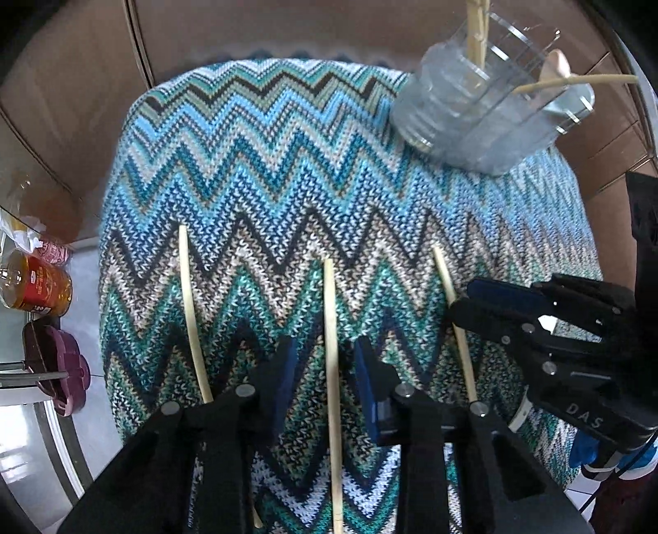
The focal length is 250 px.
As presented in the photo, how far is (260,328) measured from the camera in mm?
128

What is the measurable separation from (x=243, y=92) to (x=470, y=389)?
28.7 cm

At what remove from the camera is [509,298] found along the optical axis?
0.400 feet

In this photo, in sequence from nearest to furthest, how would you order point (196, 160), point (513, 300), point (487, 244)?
point (513, 300) < point (196, 160) < point (487, 244)

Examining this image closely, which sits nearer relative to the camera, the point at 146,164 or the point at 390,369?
the point at 390,369

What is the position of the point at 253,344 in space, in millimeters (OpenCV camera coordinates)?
(-38, 36, 126)

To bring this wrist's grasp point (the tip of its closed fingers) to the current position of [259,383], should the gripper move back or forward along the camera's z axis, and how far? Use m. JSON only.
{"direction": "back", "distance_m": 0.048}

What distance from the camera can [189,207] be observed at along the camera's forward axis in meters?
0.13

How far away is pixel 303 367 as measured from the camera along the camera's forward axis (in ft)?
0.42

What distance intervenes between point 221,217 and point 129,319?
0.264ft

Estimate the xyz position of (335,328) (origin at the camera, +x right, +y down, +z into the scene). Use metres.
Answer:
(0.005, 0.028, 0.134)

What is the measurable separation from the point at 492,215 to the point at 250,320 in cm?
20.5

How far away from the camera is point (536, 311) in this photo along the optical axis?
10.7cm

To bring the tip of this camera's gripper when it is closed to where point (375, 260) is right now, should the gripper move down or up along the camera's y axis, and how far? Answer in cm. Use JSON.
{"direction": "up", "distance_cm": 4.4}

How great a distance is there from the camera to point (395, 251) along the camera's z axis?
153 millimetres

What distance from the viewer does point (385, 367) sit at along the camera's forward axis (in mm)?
93

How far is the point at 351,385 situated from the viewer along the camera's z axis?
0.13 m

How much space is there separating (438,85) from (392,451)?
23.3 centimetres

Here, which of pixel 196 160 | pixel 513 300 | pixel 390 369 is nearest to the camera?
pixel 390 369

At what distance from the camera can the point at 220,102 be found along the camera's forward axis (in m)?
0.16

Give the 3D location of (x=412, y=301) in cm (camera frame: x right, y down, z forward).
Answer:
(5.3, 1.6, 14.8)

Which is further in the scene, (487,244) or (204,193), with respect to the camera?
(487,244)

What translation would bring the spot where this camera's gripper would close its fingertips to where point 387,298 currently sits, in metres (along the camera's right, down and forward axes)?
(0.036, -0.022, 0.015)

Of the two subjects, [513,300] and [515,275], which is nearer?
[513,300]

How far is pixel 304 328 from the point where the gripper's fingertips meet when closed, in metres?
0.01

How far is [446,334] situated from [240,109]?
222 mm

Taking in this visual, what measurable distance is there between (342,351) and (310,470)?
0.251 ft
